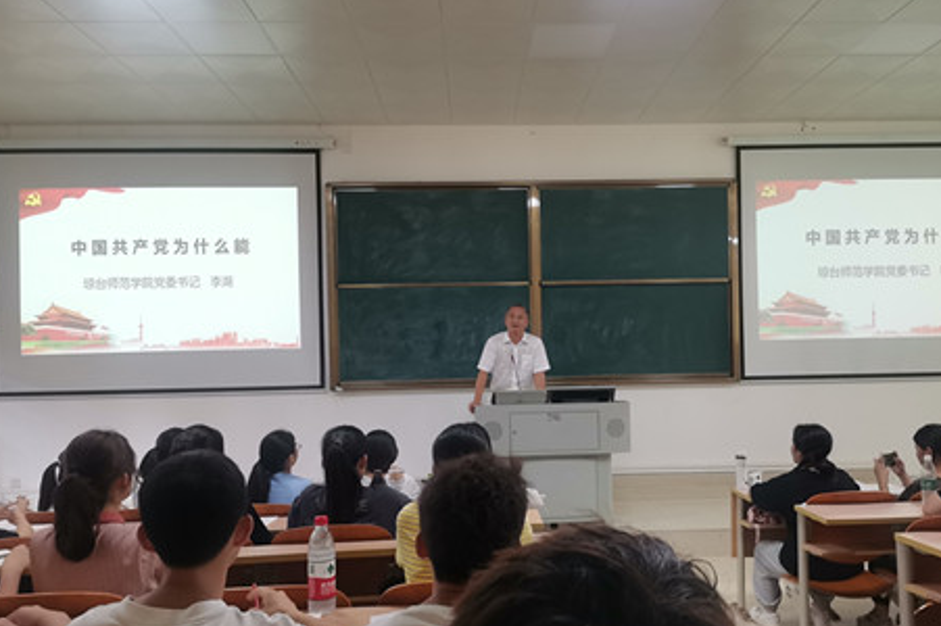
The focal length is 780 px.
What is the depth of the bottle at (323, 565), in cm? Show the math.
Edges: (320, 515), (322, 615)
True size ≈ 23.0 cm
Apparent size = √((322 - 320)² + (615 - 515)²) = 100 px
Depth = focal length × true size / apparent size = 780 × 23.0 / 100 = 179.4 cm
